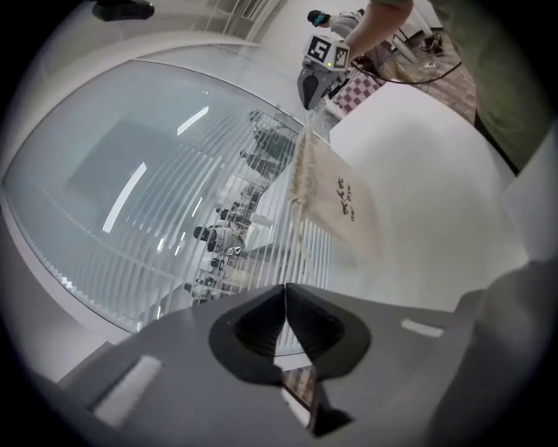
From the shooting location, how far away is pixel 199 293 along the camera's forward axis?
26.3 centimetres

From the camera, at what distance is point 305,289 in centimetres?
9.0

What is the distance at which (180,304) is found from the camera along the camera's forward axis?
232 mm

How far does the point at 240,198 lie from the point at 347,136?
72.4 centimetres

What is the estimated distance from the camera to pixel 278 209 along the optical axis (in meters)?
0.444

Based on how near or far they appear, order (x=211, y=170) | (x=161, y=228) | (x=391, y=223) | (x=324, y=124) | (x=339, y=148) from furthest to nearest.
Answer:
(x=324, y=124), (x=339, y=148), (x=211, y=170), (x=391, y=223), (x=161, y=228)

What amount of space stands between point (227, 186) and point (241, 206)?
0.254 feet

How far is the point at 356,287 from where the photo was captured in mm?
324

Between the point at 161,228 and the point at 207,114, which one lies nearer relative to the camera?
the point at 161,228

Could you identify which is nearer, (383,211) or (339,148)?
(383,211)

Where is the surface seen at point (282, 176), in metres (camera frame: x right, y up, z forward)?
(0.008, 0.180, 0.497)

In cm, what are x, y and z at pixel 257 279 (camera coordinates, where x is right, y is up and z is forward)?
(-6.2, -15.7, 34.2)

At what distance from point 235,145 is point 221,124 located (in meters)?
0.123

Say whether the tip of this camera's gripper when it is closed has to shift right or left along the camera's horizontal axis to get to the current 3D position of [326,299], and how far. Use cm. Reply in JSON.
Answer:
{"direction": "right", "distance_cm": 2.1}

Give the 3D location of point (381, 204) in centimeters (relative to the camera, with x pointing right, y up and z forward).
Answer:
(31.8, 5.7, 35.2)

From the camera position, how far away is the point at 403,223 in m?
0.272

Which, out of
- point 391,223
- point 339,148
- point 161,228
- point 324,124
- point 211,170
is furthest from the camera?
point 324,124

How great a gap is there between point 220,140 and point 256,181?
0.692 feet

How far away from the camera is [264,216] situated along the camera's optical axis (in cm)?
41.3

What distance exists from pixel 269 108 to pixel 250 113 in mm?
160

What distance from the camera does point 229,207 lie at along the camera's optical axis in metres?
0.366

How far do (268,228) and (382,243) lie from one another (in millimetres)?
337

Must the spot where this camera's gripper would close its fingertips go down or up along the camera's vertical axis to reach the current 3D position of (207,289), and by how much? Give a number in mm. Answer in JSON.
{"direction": "down", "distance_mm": 109}

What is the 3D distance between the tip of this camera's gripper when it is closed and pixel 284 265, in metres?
0.290

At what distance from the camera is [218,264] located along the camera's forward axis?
30.7 centimetres

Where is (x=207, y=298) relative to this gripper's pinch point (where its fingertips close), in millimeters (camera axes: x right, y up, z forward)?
(-184, -129, 159)

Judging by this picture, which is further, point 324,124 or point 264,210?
point 324,124
